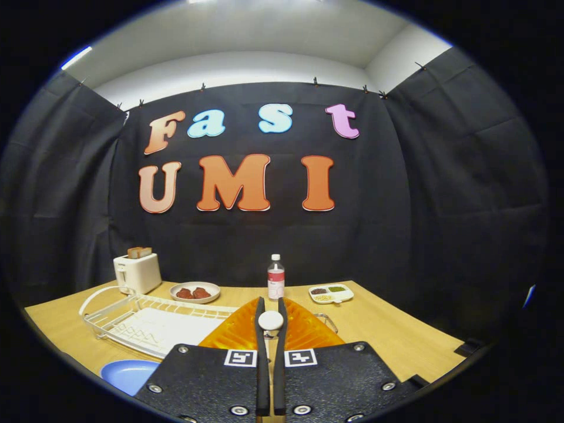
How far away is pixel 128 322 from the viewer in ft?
0.97

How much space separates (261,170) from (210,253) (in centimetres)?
51.2

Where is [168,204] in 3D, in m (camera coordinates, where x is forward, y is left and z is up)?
(0.854, 0.570, 0.045)

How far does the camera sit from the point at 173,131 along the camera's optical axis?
2.938 ft

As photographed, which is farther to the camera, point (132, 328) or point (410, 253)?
point (410, 253)

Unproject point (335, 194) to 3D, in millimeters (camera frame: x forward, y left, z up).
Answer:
(889, -256, 93)

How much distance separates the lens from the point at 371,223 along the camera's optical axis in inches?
34.21

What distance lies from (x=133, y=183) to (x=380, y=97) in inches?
65.32

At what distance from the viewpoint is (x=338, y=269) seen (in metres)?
0.85

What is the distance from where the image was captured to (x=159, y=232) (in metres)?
0.84

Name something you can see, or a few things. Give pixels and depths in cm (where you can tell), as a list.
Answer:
- orange ribbed basket (308,329)
- table (393,329): 31.7 cm
- white wire dish rack (147,324)
- white toaster (138,273): 50.5 cm
- small divided dish (331,292): 62.3 cm
- white spoon (270,321)

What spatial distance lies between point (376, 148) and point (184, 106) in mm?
1162

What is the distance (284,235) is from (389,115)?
1.02 metres

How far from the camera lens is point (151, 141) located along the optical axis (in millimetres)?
884

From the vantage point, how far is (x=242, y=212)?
0.86m

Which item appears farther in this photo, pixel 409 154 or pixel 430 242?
pixel 409 154

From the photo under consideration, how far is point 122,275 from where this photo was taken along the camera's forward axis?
46.5 centimetres

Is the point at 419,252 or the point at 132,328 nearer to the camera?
the point at 132,328
